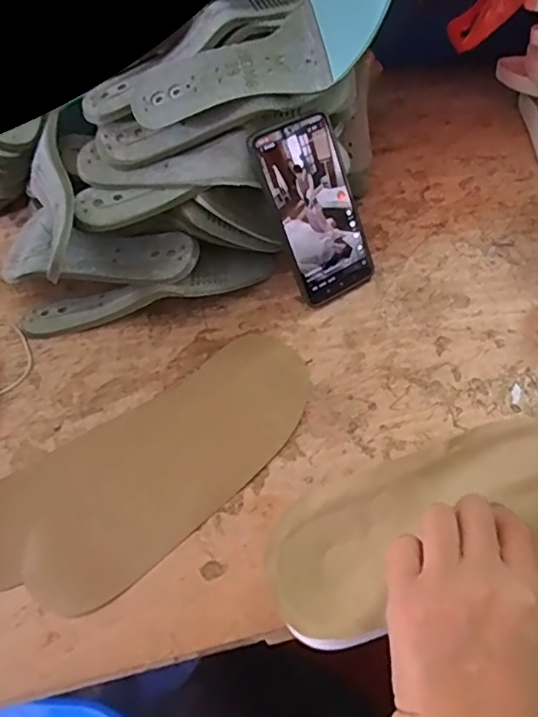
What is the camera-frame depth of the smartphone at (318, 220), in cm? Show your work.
Edge pixels: (284, 122), (346, 292)
Actual size parallel to the image plane ~ 16.2 cm
Size in the image = sqrt((346 - 284)**2 + (292 - 122)**2) = 181 px
Focal length ~ 570 px
Distance = focal length * actual size / size in the image = 570 * 16.2 / 181 = 51.0 cm
